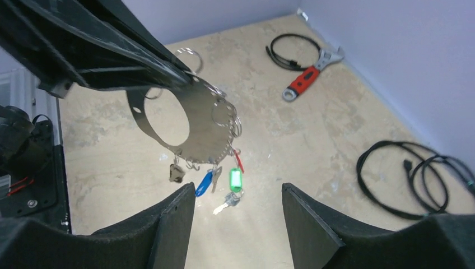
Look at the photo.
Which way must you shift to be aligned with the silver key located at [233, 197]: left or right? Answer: left
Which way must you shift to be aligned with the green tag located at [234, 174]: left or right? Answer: left
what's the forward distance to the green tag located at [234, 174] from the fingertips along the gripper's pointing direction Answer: about 19.1 cm
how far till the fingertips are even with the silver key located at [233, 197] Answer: about 14.7 cm
